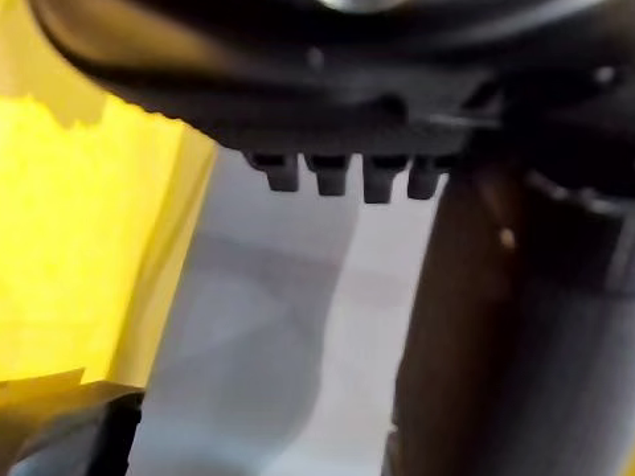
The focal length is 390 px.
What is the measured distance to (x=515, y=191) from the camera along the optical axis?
4.8 centimetres

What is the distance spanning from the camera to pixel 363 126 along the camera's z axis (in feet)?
0.202

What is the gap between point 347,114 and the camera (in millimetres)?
58

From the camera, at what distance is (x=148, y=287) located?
0.443 metres

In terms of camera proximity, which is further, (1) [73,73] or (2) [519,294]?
(1) [73,73]

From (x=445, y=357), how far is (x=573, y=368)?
1.9 cm

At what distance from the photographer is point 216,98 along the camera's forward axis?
5.6 cm

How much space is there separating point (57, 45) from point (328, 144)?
1.59 inches

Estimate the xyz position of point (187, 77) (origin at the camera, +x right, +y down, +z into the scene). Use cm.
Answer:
(-1.6, -2.0, 5.3)

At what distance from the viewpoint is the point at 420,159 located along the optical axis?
0.077m

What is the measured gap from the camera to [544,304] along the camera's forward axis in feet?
0.143

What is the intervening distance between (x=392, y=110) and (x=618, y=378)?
4.3cm

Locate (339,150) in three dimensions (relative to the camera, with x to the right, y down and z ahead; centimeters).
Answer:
(0.4, -1.6, 7.6)

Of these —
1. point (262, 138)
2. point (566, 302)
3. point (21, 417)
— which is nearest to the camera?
point (566, 302)

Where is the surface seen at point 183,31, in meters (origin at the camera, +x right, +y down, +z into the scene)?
(-0.015, -0.023, 0.047)

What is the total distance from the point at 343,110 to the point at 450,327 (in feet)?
0.116

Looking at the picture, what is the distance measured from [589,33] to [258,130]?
0.152 ft

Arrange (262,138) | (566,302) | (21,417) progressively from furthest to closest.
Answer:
1. (21,417)
2. (262,138)
3. (566,302)

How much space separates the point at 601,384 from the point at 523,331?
0.033 ft

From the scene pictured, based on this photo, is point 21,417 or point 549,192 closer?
point 549,192

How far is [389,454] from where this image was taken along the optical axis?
0.079 metres

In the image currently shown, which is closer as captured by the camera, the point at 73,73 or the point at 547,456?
the point at 547,456

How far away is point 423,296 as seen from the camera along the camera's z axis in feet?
0.221
